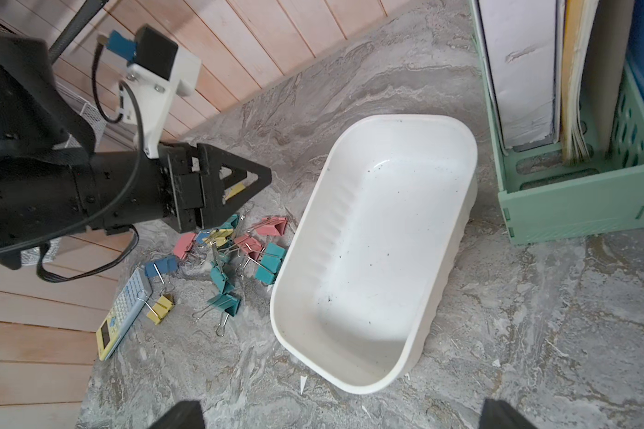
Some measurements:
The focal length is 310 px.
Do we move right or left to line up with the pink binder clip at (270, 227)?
left
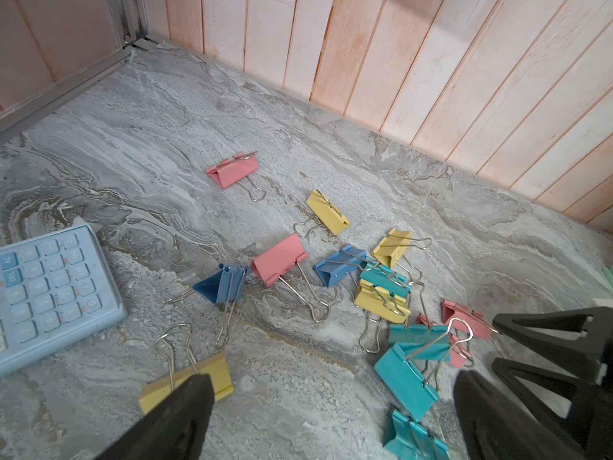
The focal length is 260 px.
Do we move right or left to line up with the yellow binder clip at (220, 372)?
left
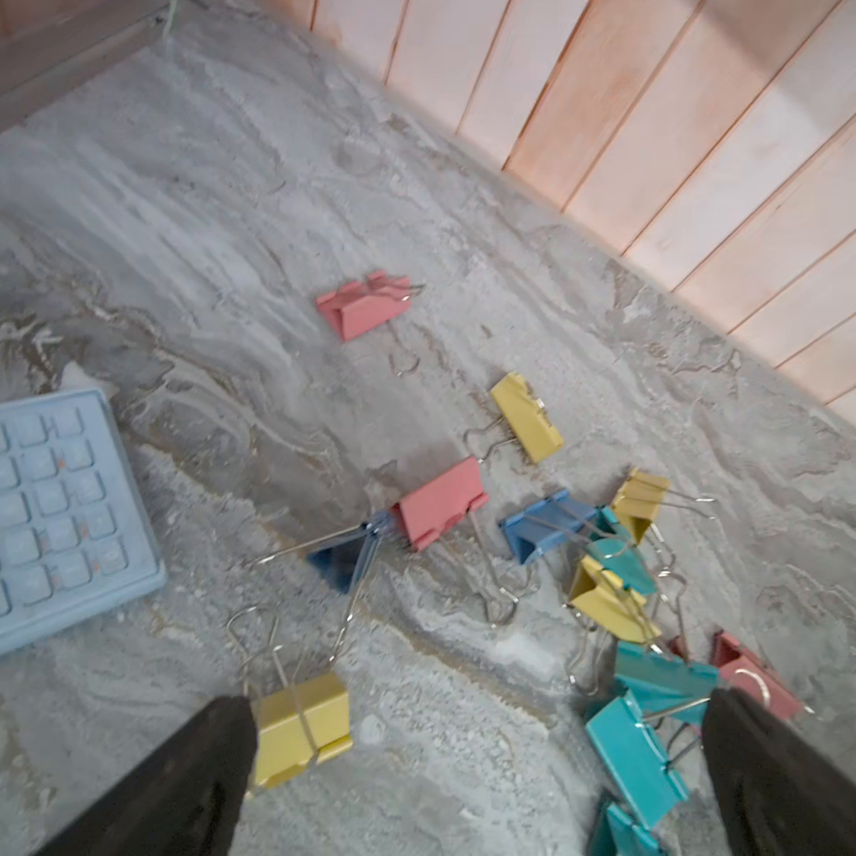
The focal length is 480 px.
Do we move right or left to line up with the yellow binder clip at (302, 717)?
left
